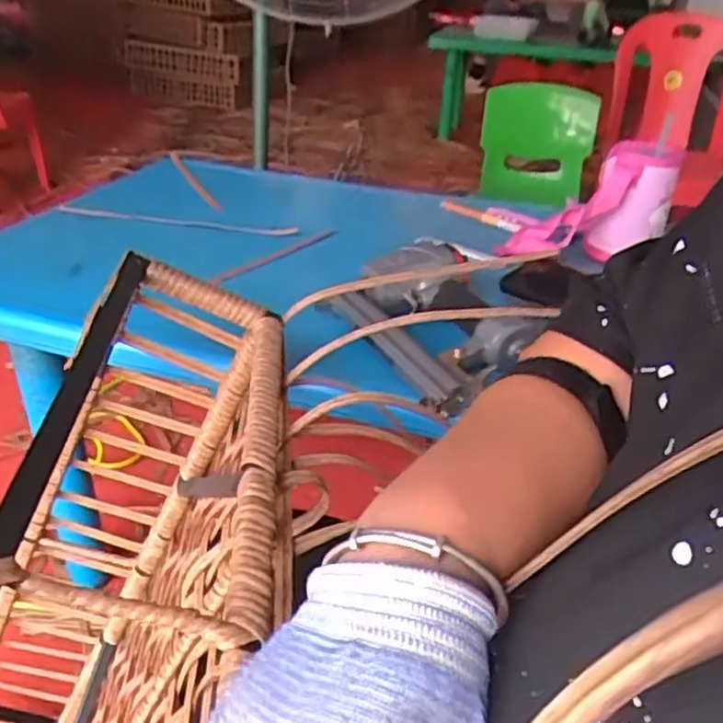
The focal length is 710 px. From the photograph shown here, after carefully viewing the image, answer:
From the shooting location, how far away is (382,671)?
208 millimetres

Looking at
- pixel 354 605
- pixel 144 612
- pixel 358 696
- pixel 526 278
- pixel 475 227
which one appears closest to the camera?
pixel 358 696

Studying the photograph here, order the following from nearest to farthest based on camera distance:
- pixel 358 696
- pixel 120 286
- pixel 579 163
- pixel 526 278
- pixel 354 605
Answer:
pixel 358 696 < pixel 354 605 < pixel 120 286 < pixel 526 278 < pixel 579 163

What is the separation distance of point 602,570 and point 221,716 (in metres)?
0.129

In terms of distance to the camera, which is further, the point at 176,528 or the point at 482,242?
the point at 482,242

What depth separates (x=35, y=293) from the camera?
2.423 ft

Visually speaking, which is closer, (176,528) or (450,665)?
(450,665)

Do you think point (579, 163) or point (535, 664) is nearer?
point (535, 664)

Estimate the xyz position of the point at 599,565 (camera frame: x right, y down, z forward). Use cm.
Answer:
(7.1, 6.1, 21.1)

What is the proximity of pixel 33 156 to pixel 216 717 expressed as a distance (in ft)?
8.049

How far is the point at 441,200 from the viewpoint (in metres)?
1.065

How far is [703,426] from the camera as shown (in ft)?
0.737

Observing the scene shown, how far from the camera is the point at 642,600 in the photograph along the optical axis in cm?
18.7

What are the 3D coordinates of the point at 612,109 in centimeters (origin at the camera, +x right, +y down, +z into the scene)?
(73.7, -73.9, 208.3)

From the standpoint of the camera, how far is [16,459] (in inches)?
49.60

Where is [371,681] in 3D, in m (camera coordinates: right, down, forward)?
(0.003, 0.093, 0.206)

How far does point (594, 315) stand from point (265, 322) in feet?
0.907

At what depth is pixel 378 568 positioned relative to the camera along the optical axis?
0.236 meters

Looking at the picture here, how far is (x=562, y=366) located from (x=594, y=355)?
0.052 ft

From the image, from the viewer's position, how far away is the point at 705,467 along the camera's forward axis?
20.0 cm

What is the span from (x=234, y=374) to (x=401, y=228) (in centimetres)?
52.0

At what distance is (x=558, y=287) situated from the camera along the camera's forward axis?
870 millimetres

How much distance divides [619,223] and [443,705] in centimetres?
76.8
